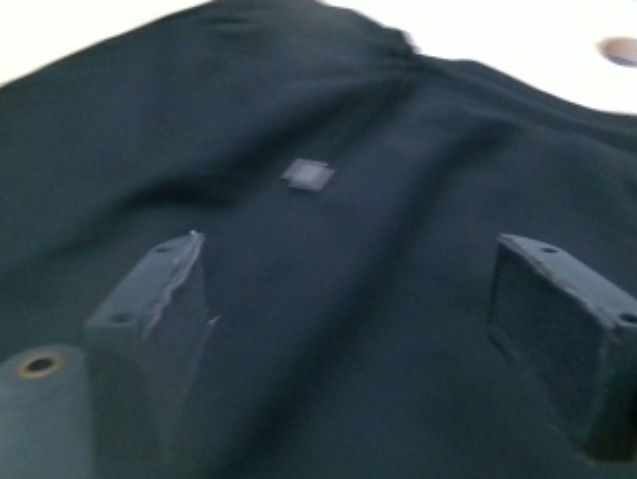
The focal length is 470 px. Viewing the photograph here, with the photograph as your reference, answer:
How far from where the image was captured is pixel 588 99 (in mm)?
322

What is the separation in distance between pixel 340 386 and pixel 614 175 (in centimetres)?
20.6

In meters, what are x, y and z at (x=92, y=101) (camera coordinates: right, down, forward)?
(-0.156, -0.095, 0.320)

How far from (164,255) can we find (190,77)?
27.9 cm

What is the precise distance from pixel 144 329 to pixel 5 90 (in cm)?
34.8

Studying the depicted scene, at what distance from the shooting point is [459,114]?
0.311 m

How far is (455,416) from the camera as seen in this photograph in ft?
0.624

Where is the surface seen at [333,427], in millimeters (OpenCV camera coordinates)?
(6, 74, 187)

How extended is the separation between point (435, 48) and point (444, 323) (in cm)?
23.5

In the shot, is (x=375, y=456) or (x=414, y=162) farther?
(x=414, y=162)

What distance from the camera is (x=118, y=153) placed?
0.286m

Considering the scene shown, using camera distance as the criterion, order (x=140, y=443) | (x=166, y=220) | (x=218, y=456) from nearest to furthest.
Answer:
(x=140, y=443)
(x=218, y=456)
(x=166, y=220)

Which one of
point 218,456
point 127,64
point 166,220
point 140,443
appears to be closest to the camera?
point 140,443

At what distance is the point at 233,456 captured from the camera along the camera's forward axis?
180mm

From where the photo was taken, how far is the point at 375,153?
0.288m

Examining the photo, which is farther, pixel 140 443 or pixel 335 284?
pixel 335 284

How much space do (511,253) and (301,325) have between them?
5.04 inches

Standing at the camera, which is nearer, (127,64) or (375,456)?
(375,456)

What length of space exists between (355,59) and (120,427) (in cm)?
32.7

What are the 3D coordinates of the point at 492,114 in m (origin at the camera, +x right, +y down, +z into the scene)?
(0.114, -0.082, 0.311)

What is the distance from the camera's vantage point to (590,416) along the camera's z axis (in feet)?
0.241

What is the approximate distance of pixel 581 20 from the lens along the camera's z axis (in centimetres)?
38.8

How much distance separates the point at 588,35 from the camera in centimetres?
37.3
